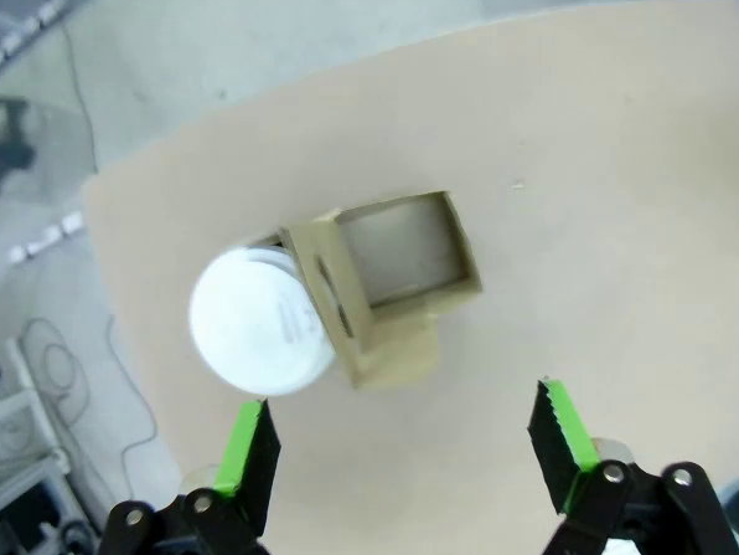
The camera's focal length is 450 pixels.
Using depth, how far is pixel [298, 324] from pixel [318, 5] (centimetres)? Digits only.
Answer: 135.4
In terms of distance to the camera, which is greater: pixel [463, 140] or pixel [318, 5]?
Answer: pixel [318, 5]
Distance from camera: which is greater, pixel [298, 324] or pixel [656, 386]?
Answer: pixel [656, 386]
Please identify which of pixel [303, 307] and pixel [468, 375] is nearest the camera.
Answer: pixel [303, 307]
Depth reading at pixel [487, 286] (centimetres)? Digits only.
Answer: 41.6
